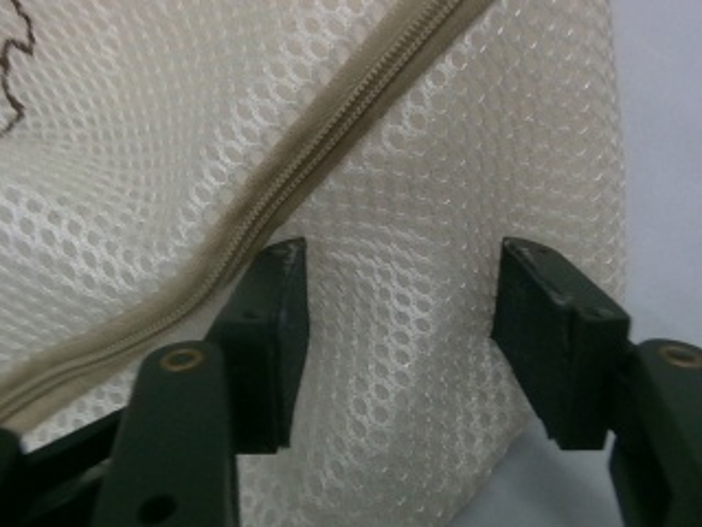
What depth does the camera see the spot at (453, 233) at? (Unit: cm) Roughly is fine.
Maybe 10 centimeters.
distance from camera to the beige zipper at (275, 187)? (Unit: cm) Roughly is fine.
10 centimeters from the camera.
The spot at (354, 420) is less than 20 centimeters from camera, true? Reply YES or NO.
YES
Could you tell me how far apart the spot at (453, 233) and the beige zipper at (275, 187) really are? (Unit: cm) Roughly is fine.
Best guess: 4 centimeters.
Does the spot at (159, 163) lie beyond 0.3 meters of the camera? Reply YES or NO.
NO
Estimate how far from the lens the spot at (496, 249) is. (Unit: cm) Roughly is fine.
Estimated at 10 centimeters.
